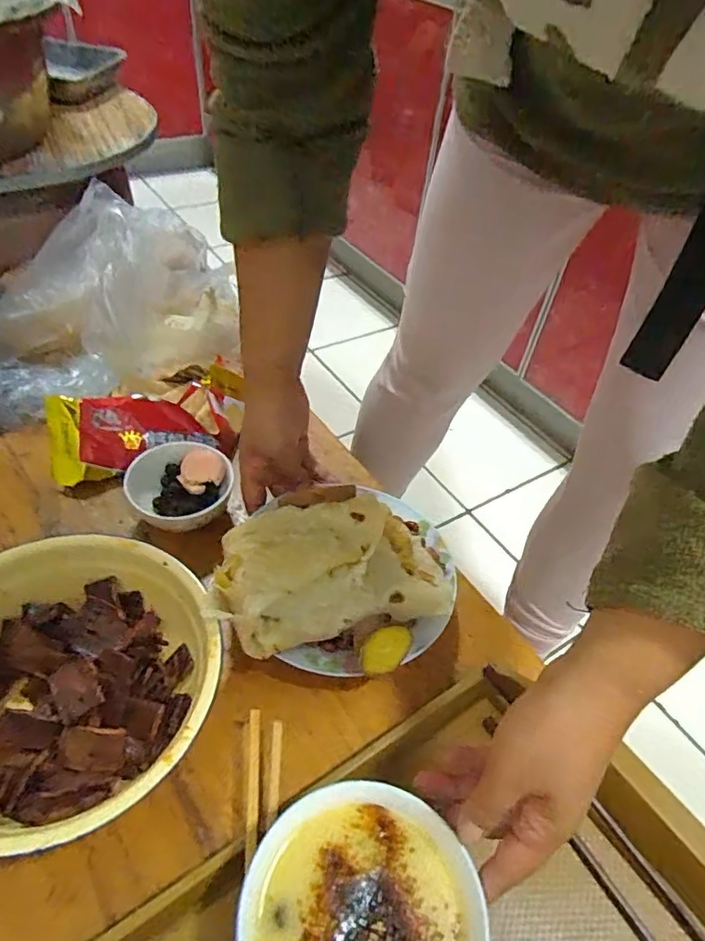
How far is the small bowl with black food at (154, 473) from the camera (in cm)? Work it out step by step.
Endpoints: (122, 487), (233, 487)
True size ~ 10.6 cm
Size in the image = 233 - 122 = 111 px
Focal length ~ 560 px
Distance from the camera = focal length * true size / size in the image = 560 * 10.6 / 111 = 53.5 cm
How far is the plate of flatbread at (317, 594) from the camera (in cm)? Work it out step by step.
Endpoints: (207, 584), (456, 584)
True size ~ 20.4 cm
Size in the image = 456 - 207 = 249 px
Distance from the camera = focal length * true size / size in the image = 560 * 20.4 / 249 = 45.9 cm
